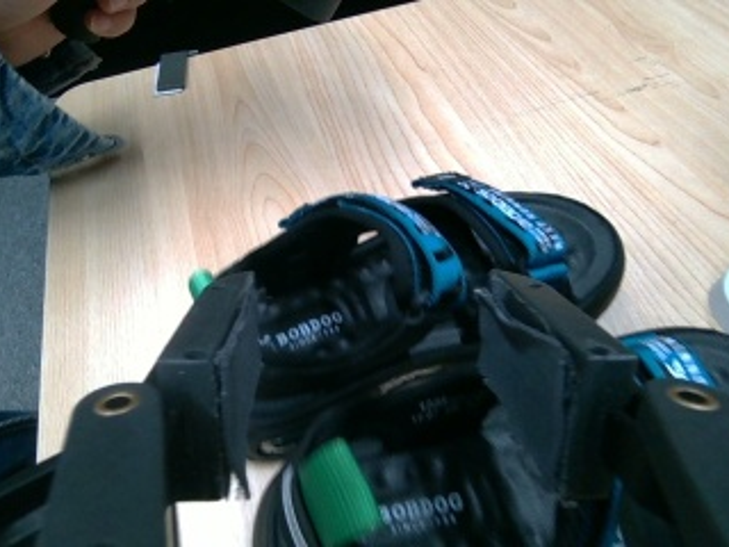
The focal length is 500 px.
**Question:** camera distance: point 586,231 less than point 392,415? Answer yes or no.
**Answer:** No.

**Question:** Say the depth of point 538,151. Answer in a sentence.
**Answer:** It's 11.7 in away.

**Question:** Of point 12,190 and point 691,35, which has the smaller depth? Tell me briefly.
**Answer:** point 691,35

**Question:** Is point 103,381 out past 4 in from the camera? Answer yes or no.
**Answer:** Yes.

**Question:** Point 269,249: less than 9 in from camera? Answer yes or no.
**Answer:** Yes.

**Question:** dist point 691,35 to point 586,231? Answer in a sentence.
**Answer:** It's about 9.6 in.

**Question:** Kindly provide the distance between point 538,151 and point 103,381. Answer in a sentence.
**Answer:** That's roughly 10.5 in.

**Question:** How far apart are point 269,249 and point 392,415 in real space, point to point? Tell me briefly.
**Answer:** Roughly 2.9 in in a straight line.

